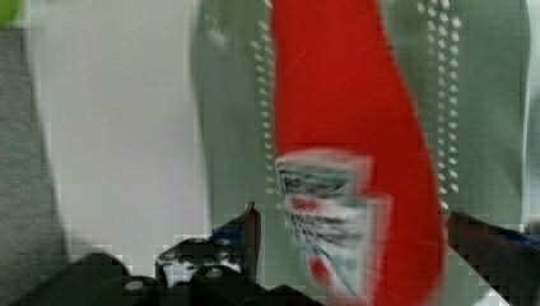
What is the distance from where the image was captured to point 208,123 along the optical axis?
279 mm

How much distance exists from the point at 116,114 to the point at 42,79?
0.06 metres

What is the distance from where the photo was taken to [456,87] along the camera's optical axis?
0.811 feet

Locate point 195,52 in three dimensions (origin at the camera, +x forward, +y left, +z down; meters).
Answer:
(0.275, 0.056, -0.067)

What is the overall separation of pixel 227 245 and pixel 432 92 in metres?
0.18

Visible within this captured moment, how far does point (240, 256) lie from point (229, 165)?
0.17m

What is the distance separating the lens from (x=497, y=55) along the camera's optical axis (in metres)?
0.24

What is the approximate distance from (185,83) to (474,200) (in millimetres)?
210

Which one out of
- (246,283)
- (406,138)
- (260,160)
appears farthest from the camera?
(260,160)

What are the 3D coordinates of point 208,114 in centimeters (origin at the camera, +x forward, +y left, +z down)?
(27.8, 4.8, -2.5)

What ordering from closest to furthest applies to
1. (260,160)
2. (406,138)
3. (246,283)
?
(246,283)
(406,138)
(260,160)

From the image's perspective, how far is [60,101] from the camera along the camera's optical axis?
10.86 inches

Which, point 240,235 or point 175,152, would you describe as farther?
point 175,152

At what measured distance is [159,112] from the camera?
0.28 metres

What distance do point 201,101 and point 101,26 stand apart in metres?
0.09

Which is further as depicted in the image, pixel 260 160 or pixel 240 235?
pixel 260 160

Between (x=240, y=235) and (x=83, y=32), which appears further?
(x=83, y=32)

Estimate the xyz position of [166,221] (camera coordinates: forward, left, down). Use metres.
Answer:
(0.282, 0.079, 0.052)

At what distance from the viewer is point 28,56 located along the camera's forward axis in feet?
0.90

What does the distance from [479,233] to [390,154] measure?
59 mm

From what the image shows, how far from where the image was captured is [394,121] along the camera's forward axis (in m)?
0.20

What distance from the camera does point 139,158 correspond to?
0.28 m

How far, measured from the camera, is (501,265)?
5.13 inches
